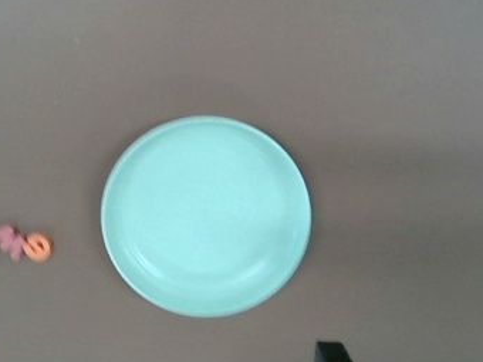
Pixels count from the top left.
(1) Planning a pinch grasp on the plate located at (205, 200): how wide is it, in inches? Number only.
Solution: 7.8
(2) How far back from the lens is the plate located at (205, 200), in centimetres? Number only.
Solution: 53.7
